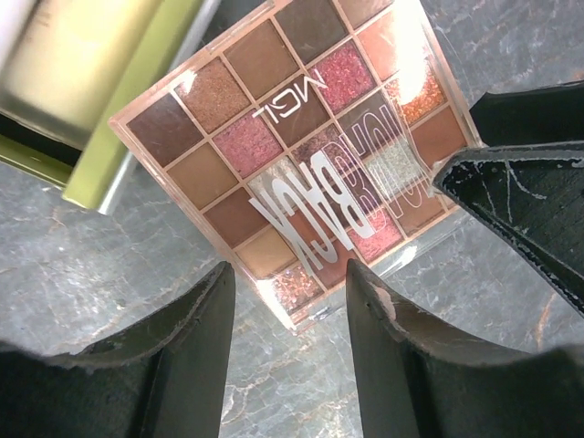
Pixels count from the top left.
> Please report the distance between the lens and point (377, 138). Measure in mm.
~139 millimeters.
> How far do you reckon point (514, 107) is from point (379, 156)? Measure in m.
~0.049 meters.
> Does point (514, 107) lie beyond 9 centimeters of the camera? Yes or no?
Yes.
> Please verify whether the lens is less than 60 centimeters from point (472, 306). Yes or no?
Yes.
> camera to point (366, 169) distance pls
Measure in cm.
~14.2 centimeters.
